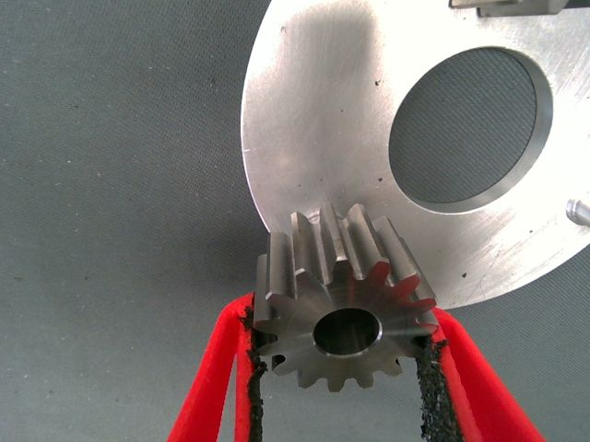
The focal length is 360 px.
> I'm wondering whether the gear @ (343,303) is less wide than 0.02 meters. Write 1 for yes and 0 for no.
0
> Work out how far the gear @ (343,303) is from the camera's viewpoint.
0.076 meters
